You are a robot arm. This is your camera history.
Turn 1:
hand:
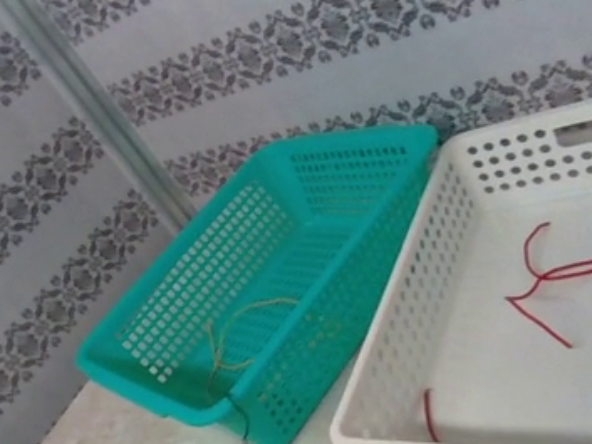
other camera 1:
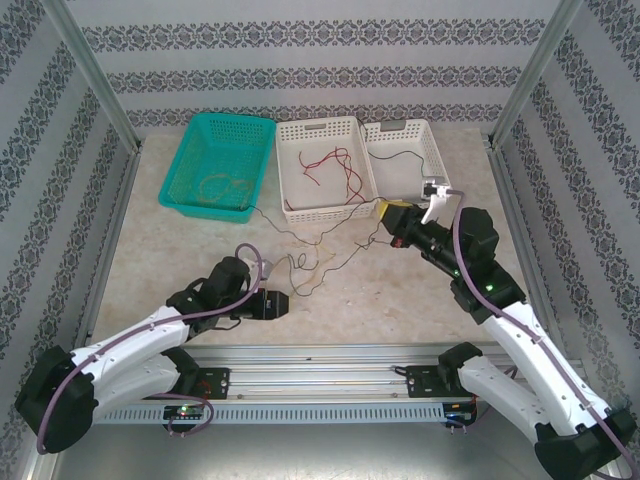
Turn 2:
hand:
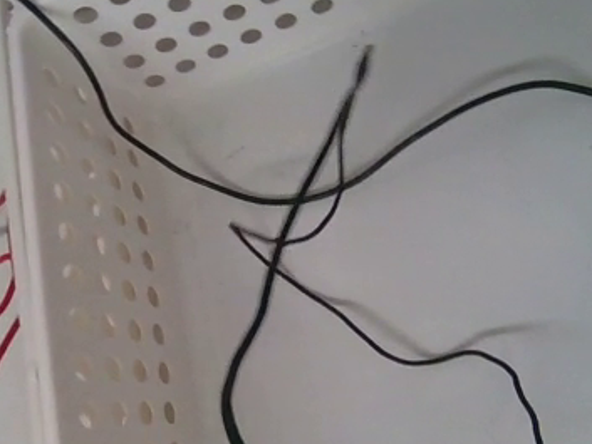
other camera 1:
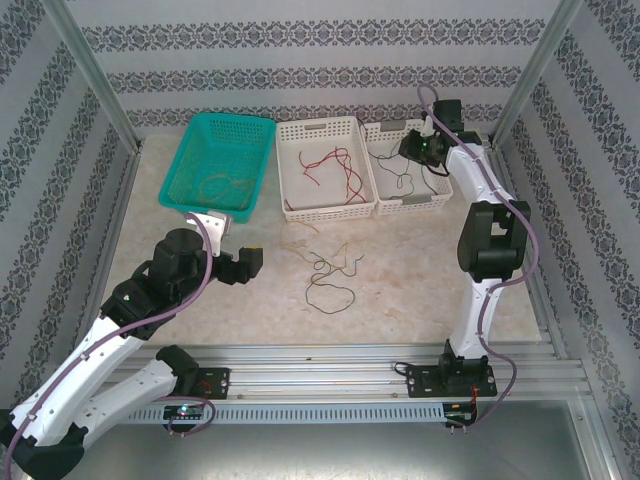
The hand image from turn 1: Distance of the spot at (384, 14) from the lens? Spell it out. Twenty-five inches.
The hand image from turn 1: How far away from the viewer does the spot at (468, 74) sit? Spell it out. Twenty-six inches.
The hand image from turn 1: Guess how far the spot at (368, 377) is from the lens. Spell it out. Eighteen inches.
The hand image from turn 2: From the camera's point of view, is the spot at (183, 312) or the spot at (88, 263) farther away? The spot at (183, 312).
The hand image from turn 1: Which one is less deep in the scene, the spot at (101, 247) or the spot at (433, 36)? The spot at (433, 36).
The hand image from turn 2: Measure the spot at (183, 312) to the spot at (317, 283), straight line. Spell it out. Two inches.
